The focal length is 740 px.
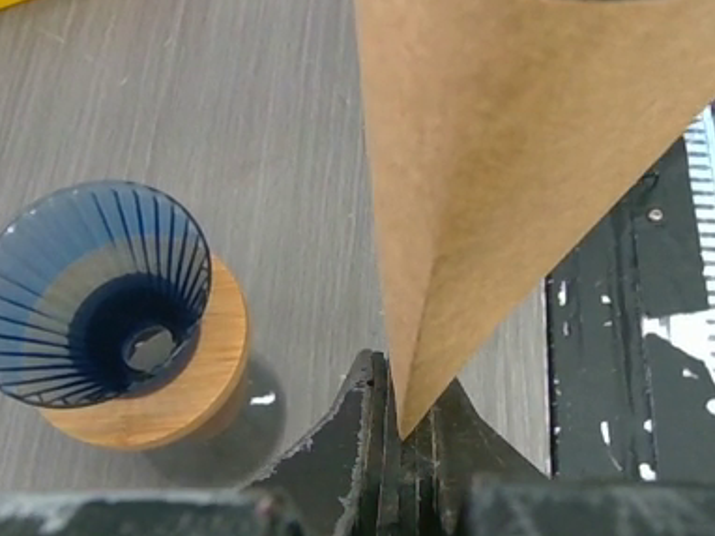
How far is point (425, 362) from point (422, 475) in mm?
18

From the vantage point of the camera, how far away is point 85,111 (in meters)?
0.573

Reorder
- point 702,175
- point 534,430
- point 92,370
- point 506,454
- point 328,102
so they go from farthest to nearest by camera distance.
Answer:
point 328,102, point 702,175, point 534,430, point 92,370, point 506,454

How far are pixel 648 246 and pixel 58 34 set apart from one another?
19.05 inches

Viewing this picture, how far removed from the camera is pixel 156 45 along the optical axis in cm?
59.6

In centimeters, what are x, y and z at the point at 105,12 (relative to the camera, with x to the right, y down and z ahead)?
(-20.3, -20.7, 61.6)

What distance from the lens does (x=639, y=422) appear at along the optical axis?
43.6 centimetres

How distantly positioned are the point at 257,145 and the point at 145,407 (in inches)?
10.76

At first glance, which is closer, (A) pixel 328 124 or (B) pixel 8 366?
(B) pixel 8 366

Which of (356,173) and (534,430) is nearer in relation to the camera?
(534,430)

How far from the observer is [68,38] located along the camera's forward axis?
0.606 metres

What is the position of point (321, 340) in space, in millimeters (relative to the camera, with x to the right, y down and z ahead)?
(-23, 47, 478)

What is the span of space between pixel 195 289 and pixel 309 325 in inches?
7.08

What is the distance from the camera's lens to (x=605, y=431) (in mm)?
437

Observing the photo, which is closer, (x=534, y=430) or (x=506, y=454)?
(x=506, y=454)

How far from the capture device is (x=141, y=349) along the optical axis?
1.167 feet

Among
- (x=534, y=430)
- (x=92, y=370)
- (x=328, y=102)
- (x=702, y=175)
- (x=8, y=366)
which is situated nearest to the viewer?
(x=8, y=366)

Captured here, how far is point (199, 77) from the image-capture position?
0.580 meters

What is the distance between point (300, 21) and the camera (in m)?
0.598

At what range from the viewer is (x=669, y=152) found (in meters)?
0.516

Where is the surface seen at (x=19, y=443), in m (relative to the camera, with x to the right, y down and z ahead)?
(-0.206, 0.107, 0.465)

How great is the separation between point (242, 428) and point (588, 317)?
23.1 centimetres

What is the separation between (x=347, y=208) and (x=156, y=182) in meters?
0.139
